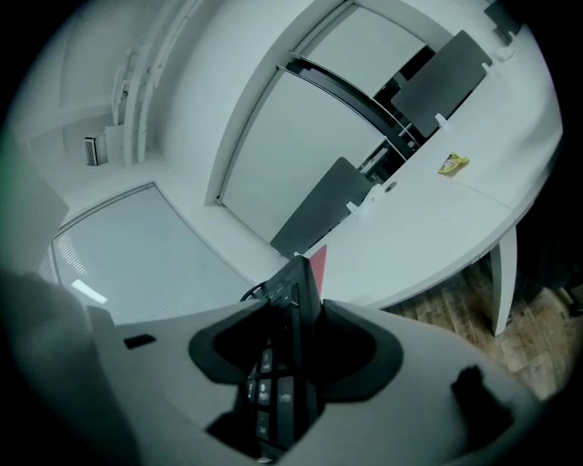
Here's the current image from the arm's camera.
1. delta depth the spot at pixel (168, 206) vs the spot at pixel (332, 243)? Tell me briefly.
The gap is 36.2 centimetres.
